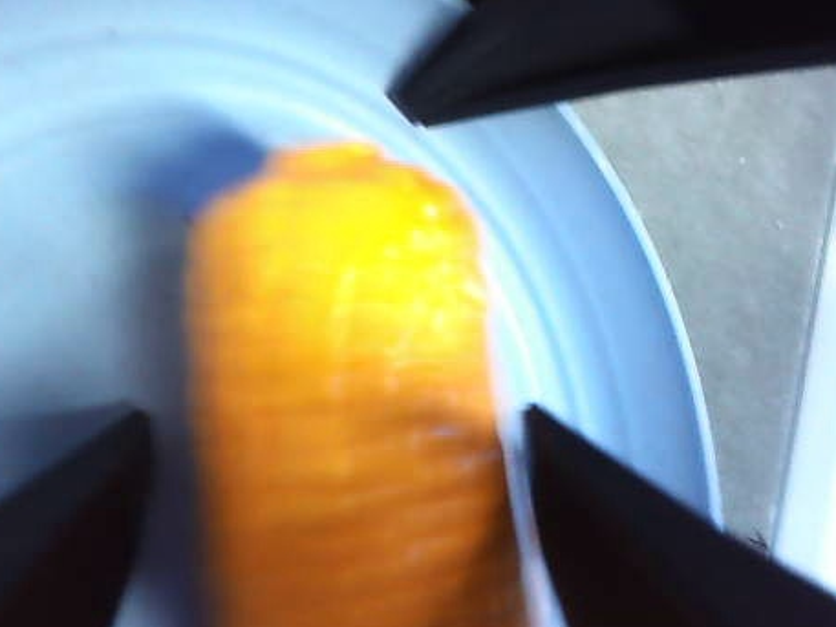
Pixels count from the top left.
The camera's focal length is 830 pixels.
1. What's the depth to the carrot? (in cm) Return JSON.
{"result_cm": 10.0}
